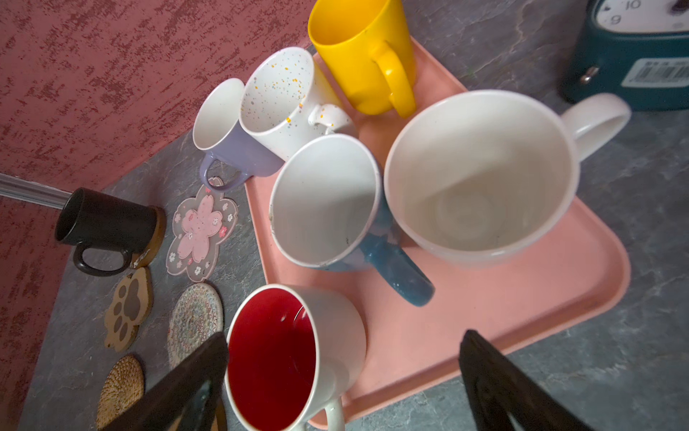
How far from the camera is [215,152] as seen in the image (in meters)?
0.268

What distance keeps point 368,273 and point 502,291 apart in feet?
0.348

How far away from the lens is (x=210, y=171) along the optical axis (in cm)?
41.4

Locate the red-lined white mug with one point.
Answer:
[275,358]

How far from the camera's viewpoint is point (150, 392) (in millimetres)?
66

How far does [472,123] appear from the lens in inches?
5.30

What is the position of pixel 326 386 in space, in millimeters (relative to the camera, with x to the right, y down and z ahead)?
(-9, 103, 151)

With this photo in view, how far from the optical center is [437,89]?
0.249 metres

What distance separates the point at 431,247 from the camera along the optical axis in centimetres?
11.2

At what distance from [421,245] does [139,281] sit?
48.5cm

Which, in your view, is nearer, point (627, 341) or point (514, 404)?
point (514, 404)

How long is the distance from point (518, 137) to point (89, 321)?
69.7 cm

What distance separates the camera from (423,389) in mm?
177

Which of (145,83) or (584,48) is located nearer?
(584,48)

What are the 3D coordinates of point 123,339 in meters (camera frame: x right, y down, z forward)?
(-0.338, 0.191, 0.378)

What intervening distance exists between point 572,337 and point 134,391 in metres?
0.494

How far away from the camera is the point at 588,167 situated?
0.584ft

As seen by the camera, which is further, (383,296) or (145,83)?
(145,83)
